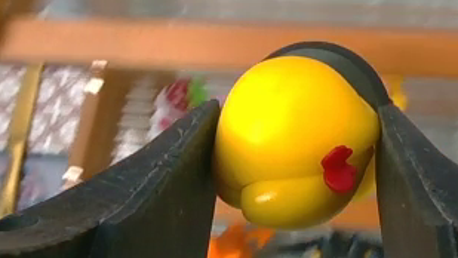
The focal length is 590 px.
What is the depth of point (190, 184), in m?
0.116
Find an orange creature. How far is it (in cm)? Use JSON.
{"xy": [231, 251], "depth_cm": 42.0}
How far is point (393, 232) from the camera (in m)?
0.112
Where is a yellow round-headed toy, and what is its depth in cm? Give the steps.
Position in the image: (300, 128)
Opposite edges: (220, 120), (374, 150)
Span in the image = sqrt((374 - 220)^2 + (150 - 120)^2) = 157 px
Actual span: about 3.5 cm
Depth = focal length * actual span / span in the image = 590 * 3.5 / 157 = 13.2 cm
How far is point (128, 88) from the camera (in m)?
0.403
